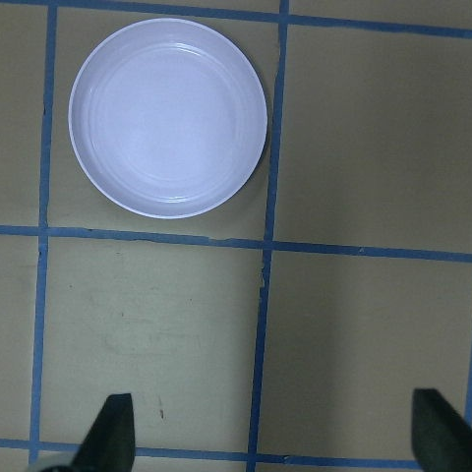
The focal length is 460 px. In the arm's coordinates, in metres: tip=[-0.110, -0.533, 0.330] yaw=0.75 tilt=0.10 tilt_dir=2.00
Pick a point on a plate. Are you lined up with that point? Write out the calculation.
Plate: pixel (167, 110)
Spot straight below the gripper: (239, 283)
Error right in the picture ≈ -0.073 m
Error up in the picture ≈ 0.186 m
Picture right, in the arm's axes = (cos(yaw), sin(yaw)) = (cos(0.75), sin(0.75)) = (0.732, 0.682)
Picture up, in the arm's axes = (-sin(yaw), cos(yaw)) = (-0.682, 0.732)
Move = error right × picture right + error up × picture up = -0.073 × (0.732, 0.682) + 0.186 × (-0.682, 0.732) = (-0.180, 0.086) m
Goal = tip + move = (-0.110, -0.533) + (-0.180, 0.086) = (-0.290, -0.447) m
Distance to move = √((-0.180)² + 0.086²) = 0.199 m
Lined up (within 0.02 m)? 0.199 ≥ 0.02, so no
